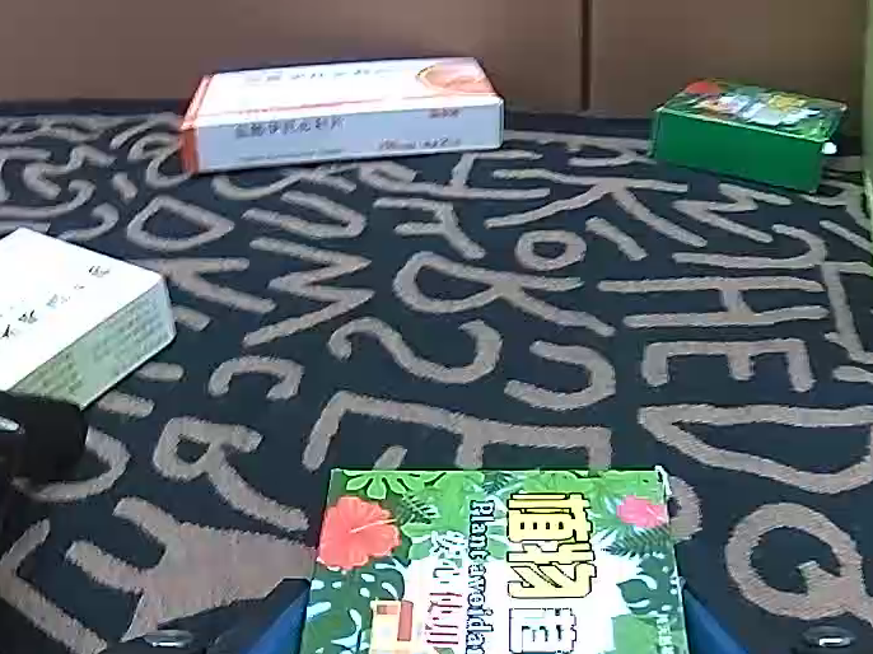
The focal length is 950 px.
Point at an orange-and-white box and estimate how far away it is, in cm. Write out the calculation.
Location: (346, 113)
Edges: (182, 125), (501, 98)
Size in pixels = sqrt((501 - 182)**2 + (125 - 98)**2) = 320 px
True size ~ 11.4 cm
Distance = focal length * true size / size in pixels = 950 * 11.4 / 320 = 33.8 cm
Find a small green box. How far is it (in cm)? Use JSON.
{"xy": [747, 132], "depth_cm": 30.8}
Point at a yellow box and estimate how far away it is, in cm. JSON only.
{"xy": [34, 323], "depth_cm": 21.5}
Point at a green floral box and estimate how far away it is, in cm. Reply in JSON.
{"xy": [493, 629], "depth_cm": 12.1}
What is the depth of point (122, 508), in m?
0.189
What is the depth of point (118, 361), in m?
0.224
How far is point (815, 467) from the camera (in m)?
0.196
